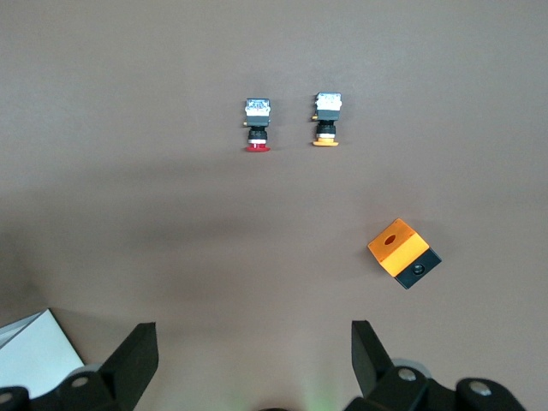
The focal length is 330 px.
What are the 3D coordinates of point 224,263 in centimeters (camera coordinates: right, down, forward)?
(-9.0, 9.9, 58.2)

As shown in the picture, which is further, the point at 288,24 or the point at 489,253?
the point at 489,253

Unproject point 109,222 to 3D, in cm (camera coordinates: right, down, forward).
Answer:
(-28.4, 2.6, 56.0)

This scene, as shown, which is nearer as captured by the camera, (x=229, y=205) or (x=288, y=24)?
(x=288, y=24)

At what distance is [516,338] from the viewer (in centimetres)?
62.4

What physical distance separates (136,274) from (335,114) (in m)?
0.43

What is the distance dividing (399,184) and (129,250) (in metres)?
0.47

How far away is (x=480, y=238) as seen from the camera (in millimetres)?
570

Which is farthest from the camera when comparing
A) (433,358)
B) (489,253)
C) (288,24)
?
(433,358)

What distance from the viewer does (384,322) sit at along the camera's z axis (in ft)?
2.02

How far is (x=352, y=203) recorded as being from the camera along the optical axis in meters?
0.55

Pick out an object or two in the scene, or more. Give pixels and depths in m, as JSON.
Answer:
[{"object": "orange box", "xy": [402, 253], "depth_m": 0.497}]

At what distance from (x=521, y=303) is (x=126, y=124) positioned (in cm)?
75.8

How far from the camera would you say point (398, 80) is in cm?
50.1

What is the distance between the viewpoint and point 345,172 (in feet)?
1.77

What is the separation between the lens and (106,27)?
1.578 ft

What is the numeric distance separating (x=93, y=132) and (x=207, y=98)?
0.626ft

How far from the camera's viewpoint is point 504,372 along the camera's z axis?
0.65 meters
